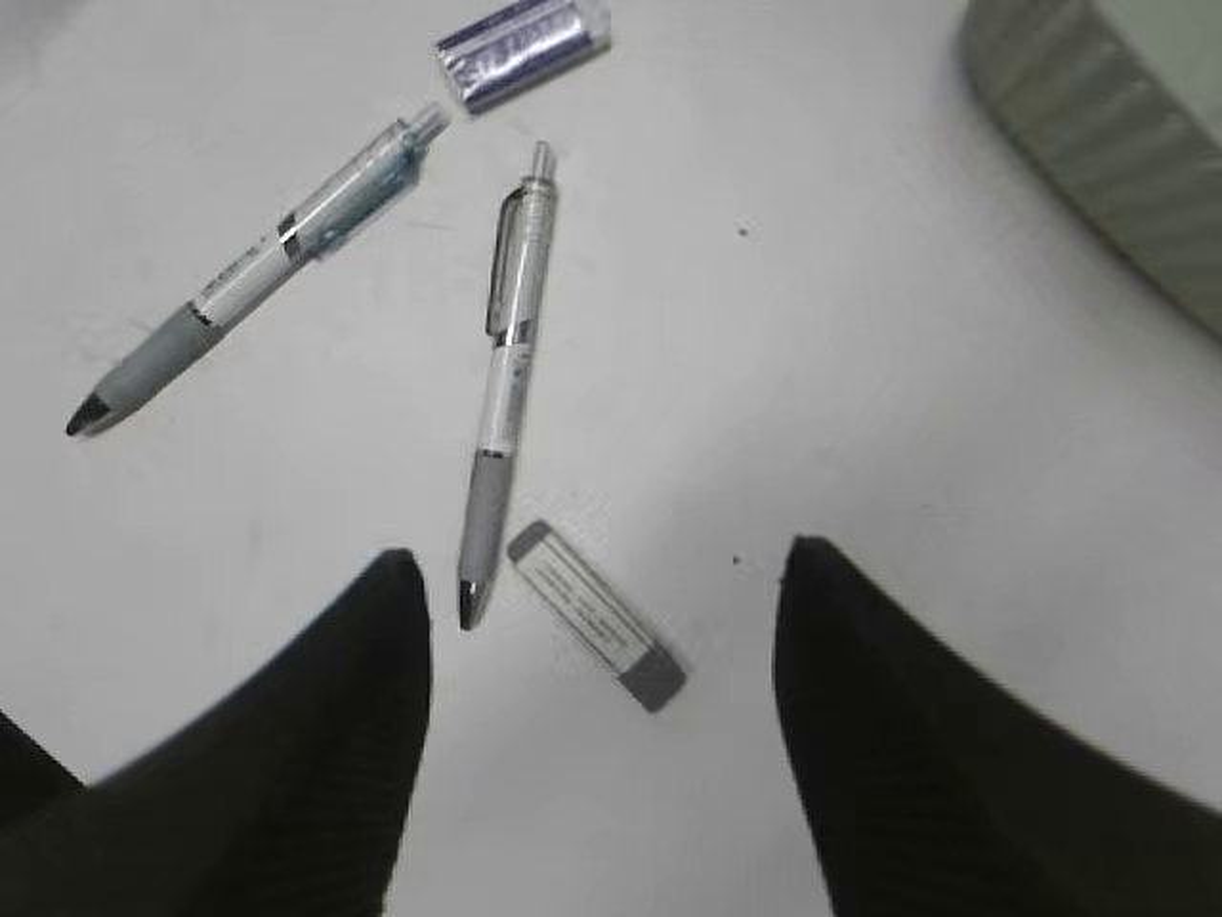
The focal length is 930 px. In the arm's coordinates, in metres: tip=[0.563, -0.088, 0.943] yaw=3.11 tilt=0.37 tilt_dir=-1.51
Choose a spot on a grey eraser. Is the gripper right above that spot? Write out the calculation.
Grey eraser: at (596, 618)
Spot straight below the gripper: (612, 477)
Gap right in the picture: about -0.005 m
Gap up in the picture: about -0.039 m
Picture right, in the arm's axes = (cos(yaw), sin(yaw)) = (cos(3.11), sin(3.11)) = (-1.000, 0.032)
Picture up, in the arm's axes = (-sin(yaw), cos(yaw)) = (-0.032, -1.000)
Move = gap right * picture right + gap up * picture up = -0.005 * (-1.000, 0.032) + (-0.039) * (-0.032, -1.000) = (0.006, 0.039) m
New position = tip + move = (0.563, -0.088) + (0.006, 0.039) = (0.569, -0.049) m
Length of the move = sqrt(0.006^2 + 0.039^2) = 0.039 m
Lined up (within 0.02 m)? 0.039 >= 0.02, so no
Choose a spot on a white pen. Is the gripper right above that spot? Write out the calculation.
White pen: at (499, 381)
Spot straight below the gripper: (612, 477)
Gap right in the picture: about -0.033 m
Gap up in the picture: about 0.028 m
Picture right, in the arm's axes = (cos(yaw), sin(yaw)) = (cos(3.11), sin(3.11)) = (-1.000, 0.032)
Picture up, in the arm's axes = (-sin(yaw), cos(yaw)) = (-0.032, -1.000)
Move = gap right * picture right + gap up * picture up = -0.033 * (-1.000, 0.032) + 0.028 * (-0.032, -1.000) = (0.032, -0.029) m
New position = tip + move = (0.563, -0.088) + (0.032, -0.029) = (0.595, -0.117) m
Length of the move = sqrt(0.032^2 + (-0.029)^2) = 0.043 m
Lined up (within 0.02 m)? 0.043 >= 0.02, so no
